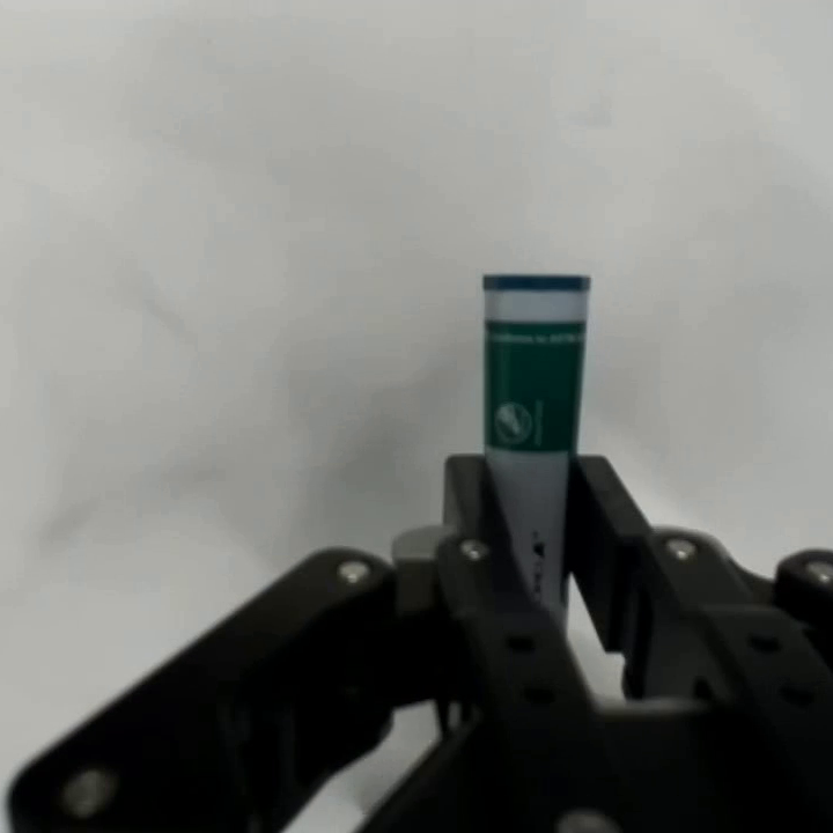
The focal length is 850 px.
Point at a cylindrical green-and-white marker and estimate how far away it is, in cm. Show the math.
Position in the image: (536, 302)
Edge pixels: (485, 447), (575, 449)
Size in the image = sqrt((575 - 485)^2 + (449 - 447)^2) = 90 px
Real size: about 1.7 cm
Depth = focal length * real size / size in the image = 850 * 1.7 / 90 = 16.1 cm
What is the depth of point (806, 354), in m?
0.308
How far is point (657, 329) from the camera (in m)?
0.314
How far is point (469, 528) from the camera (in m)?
0.138
